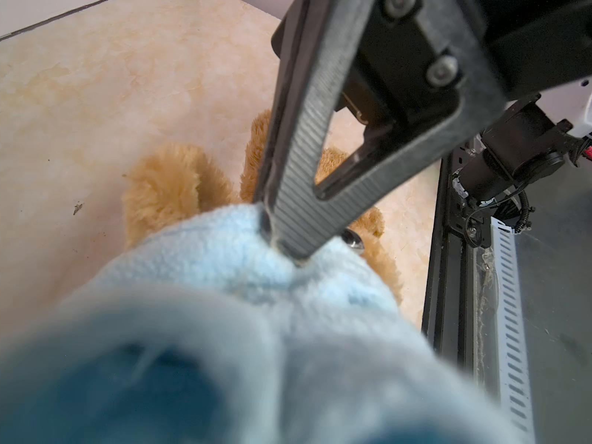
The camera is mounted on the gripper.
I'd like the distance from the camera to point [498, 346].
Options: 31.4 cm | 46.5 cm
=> 31.4 cm
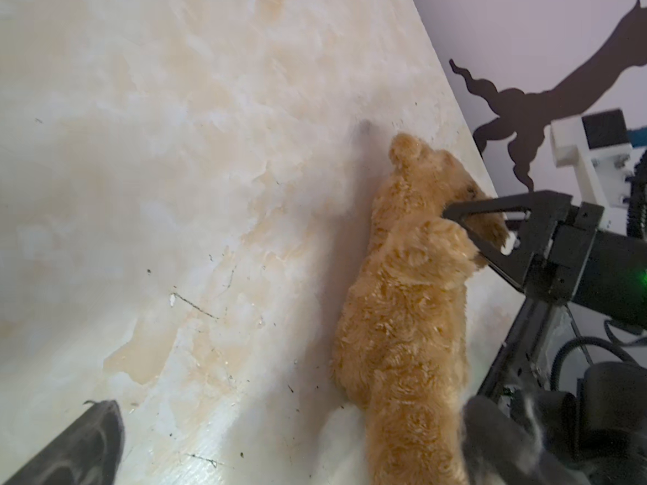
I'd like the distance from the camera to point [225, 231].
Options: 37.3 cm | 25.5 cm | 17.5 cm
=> 25.5 cm
